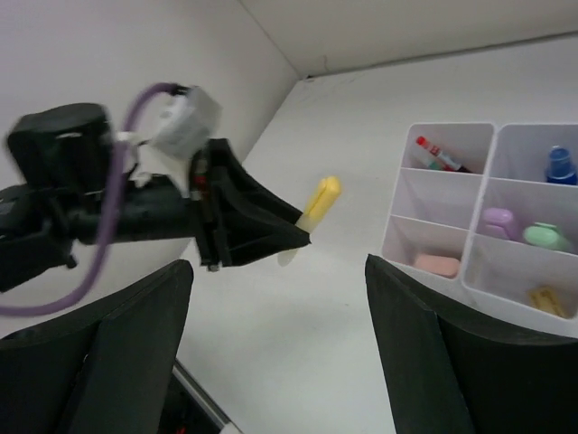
Relative to the fingertips, the closer of the green highlighter seen at 545,235 and the white organiser tray seen at 438,205 is the green highlighter.
The separation between the fingertips and the yellow highlighter seen at 328,192 measures 168mm.
